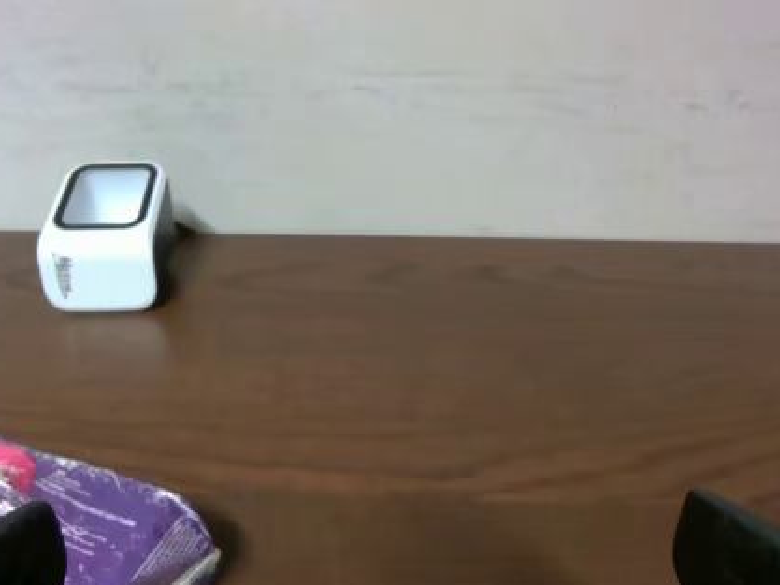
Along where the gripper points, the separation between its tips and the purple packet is 9.4 centimetres.
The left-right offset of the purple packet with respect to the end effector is 7.9 centimetres left.
